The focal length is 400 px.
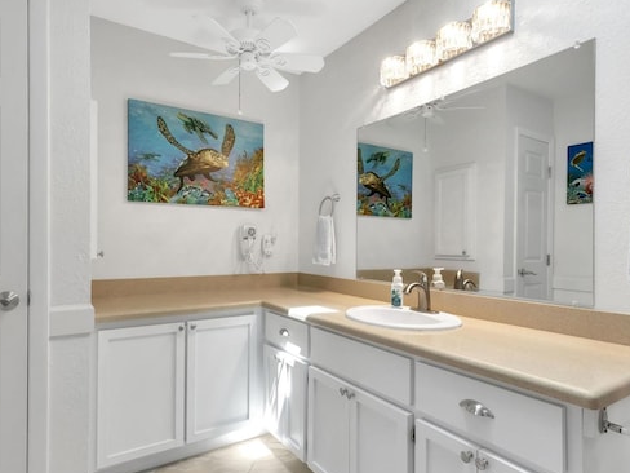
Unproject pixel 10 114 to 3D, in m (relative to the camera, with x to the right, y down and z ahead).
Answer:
(-1.15, -0.46, 1.43)

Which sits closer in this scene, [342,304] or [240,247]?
[342,304]

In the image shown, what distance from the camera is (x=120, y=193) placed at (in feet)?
8.07

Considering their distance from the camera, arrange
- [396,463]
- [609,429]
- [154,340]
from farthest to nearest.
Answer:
[154,340], [396,463], [609,429]

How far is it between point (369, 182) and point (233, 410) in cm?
162

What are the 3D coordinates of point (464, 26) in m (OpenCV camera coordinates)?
(0.70, -1.00, 1.93)

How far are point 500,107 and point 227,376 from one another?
1973mm

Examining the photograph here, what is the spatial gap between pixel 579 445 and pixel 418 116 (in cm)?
169

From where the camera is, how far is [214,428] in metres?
2.21

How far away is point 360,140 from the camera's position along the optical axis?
103 inches

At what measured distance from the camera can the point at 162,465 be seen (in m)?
2.13

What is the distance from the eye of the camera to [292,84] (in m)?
3.20

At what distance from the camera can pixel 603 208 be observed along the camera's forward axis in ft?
4.89

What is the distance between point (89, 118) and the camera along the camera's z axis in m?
1.60

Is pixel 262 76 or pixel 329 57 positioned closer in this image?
pixel 262 76

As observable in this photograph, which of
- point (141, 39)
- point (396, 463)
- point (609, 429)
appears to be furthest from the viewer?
point (141, 39)

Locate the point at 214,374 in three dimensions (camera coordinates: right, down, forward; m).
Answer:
(-0.57, 0.78, 2.21)

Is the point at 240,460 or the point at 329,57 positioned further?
the point at 329,57

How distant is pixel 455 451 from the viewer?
127 centimetres

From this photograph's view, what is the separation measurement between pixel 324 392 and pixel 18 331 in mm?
1304

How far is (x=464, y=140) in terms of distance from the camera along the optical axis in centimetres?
201

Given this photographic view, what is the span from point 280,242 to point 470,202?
157 cm

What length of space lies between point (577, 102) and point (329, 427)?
1.69 m
